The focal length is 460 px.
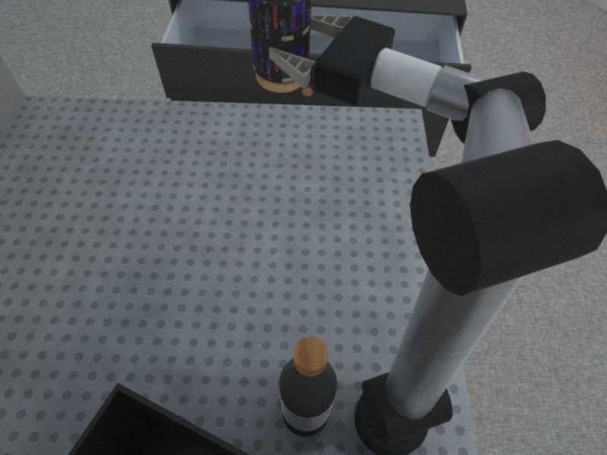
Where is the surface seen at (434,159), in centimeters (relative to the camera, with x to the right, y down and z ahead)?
(53.4, -27.7, 186.7)

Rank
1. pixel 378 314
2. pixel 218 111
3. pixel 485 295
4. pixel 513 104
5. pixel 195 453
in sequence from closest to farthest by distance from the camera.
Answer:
1. pixel 485 295
2. pixel 513 104
3. pixel 195 453
4. pixel 378 314
5. pixel 218 111

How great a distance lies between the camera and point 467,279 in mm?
226

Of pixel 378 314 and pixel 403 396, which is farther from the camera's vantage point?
pixel 378 314

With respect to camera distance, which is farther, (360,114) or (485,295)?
(360,114)

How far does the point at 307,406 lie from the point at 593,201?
32.6cm

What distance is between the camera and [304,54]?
570 millimetres

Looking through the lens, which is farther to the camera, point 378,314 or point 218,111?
point 218,111

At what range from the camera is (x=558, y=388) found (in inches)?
53.83

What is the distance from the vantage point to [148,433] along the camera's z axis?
544 millimetres

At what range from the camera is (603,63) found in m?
2.233

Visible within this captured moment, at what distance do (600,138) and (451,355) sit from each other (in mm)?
2046

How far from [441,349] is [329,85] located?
32.6cm

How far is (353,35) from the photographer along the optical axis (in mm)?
534

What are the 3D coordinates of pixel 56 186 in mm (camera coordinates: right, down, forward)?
(-422, -71, 782)

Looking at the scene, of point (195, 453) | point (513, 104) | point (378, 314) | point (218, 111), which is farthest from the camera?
point (218, 111)

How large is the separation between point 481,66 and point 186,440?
2187mm

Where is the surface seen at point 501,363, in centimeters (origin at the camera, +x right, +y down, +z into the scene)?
(60.8, 41.9, 140.6)

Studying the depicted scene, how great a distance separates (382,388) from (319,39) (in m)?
1.046

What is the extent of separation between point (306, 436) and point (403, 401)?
0.190m

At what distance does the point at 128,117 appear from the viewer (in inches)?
34.54

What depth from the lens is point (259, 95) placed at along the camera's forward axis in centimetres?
108.8

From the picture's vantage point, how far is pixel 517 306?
151.2cm
